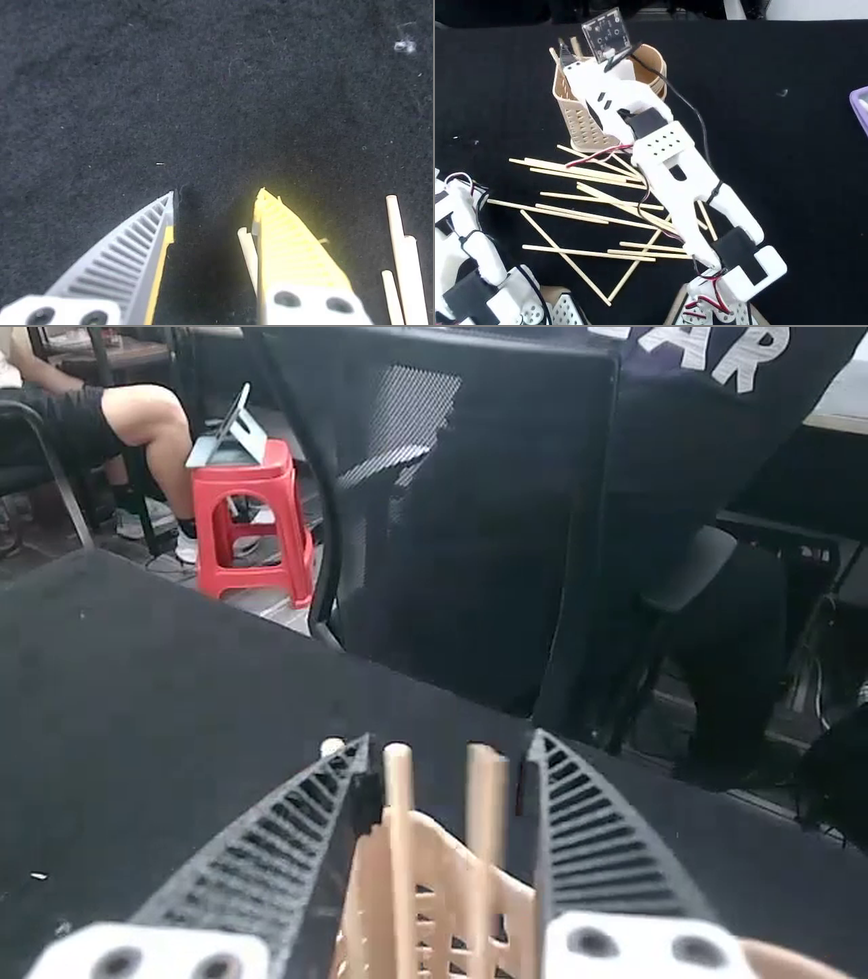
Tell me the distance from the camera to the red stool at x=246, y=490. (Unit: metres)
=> 1.490
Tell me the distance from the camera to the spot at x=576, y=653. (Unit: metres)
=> 0.666
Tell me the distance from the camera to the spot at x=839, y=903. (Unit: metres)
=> 0.300
